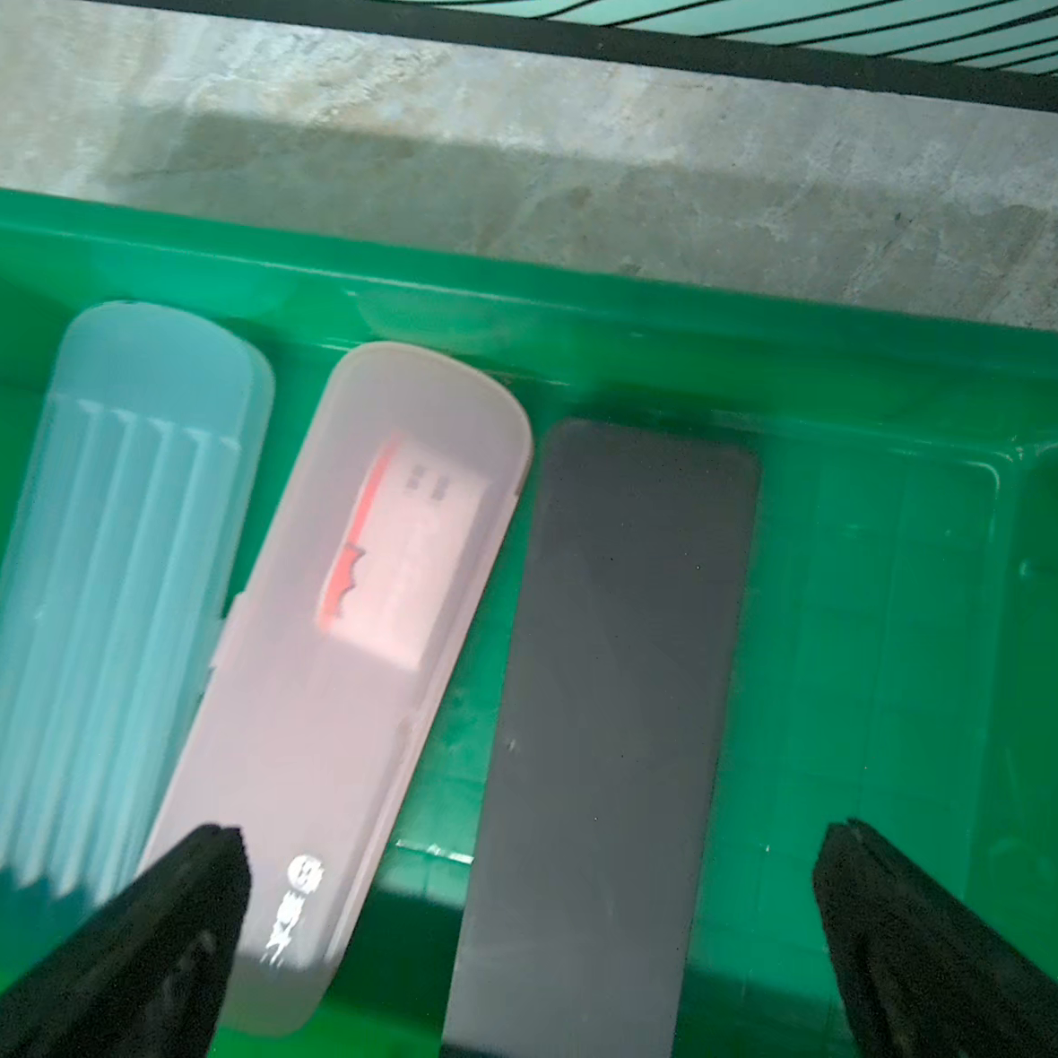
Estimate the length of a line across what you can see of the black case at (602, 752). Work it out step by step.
Actual span: about 6.9 cm
Edges: (495, 735), (717, 772)
Apparent span = sqrt((717 - 495)^2 + (772 - 735)^2) = 225 px
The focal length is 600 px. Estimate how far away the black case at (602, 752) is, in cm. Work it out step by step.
Distance from the camera = focal length * actual span / apparent span = 600 * 6.9 / 225 = 18.4 cm
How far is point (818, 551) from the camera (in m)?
0.21
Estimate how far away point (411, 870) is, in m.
0.22
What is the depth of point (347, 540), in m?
0.21
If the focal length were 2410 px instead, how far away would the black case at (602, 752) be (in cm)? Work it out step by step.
Distance from the camera = focal length * actual span / apparent span = 2410 * 6.9 / 225 = 73.9 cm
